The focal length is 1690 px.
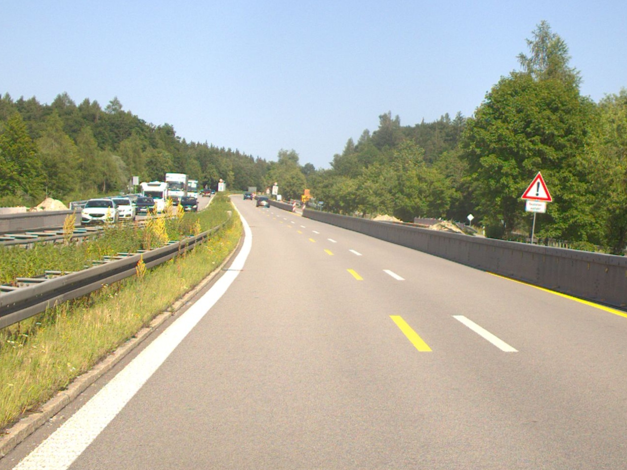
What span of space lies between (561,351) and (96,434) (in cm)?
761

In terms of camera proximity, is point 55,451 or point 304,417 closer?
point 55,451

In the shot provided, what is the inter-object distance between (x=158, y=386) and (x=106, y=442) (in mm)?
3440

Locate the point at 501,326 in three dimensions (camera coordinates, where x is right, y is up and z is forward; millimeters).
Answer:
(2398, -1158, 21572)

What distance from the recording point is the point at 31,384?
11717 mm

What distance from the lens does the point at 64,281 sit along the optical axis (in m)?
17.7

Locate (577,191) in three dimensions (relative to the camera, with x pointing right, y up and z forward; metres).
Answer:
(12.18, 2.00, 77.92)

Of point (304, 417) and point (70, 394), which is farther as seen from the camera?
point (70, 394)

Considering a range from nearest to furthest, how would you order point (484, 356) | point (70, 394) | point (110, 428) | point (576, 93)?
point (110, 428) → point (70, 394) → point (484, 356) → point (576, 93)

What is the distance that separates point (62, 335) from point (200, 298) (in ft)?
38.8

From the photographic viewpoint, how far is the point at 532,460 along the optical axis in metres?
10.2

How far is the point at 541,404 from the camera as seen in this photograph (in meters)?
13.2

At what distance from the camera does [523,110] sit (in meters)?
78.6

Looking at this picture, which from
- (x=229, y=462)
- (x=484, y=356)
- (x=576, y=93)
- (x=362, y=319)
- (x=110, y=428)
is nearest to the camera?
(x=229, y=462)

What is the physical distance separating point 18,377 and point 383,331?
9575mm

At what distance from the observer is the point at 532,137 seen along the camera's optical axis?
7758cm

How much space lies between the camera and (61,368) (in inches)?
530

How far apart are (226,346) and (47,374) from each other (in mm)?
5378

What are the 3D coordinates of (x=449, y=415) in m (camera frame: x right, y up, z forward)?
(1.00, -1.32, 12.44)

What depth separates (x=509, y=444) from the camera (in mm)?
11038

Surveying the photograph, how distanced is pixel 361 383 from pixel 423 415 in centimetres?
230

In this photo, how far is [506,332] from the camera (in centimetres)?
2028

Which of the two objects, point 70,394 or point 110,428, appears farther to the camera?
point 70,394
